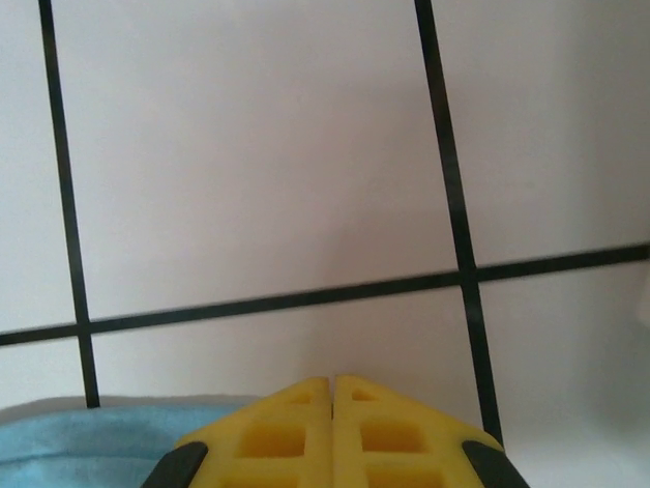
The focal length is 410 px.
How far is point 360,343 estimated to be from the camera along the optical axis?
97 millimetres

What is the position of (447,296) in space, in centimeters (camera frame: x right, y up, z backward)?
(2.8, -1.2, -9.5)

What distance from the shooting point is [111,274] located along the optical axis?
0.350 feet

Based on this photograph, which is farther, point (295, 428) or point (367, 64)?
point (367, 64)

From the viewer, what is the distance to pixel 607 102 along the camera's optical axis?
9.1 cm

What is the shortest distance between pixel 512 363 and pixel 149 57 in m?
0.12

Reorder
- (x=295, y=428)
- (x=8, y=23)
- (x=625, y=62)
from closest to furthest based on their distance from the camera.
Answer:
(x=295, y=428) < (x=625, y=62) < (x=8, y=23)

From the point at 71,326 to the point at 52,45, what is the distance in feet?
0.25

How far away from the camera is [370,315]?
0.10m

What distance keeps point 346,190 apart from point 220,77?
0.143ft

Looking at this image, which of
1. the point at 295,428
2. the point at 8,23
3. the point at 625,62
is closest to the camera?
the point at 295,428

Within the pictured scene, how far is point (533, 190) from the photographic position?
0.09 m

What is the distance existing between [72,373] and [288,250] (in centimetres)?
6.7

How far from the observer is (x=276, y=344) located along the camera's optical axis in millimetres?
100

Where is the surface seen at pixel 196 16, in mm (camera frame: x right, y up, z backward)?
(-33, 59, -105)

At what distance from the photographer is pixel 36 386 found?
109mm

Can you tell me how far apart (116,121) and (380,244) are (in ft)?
0.25

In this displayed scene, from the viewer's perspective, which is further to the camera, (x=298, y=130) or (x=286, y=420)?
(x=298, y=130)

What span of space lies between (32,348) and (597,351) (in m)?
0.14

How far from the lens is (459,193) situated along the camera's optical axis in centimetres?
9.5

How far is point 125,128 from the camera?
0.11 m

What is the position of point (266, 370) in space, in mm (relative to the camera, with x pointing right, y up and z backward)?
(-14, -31, -100)
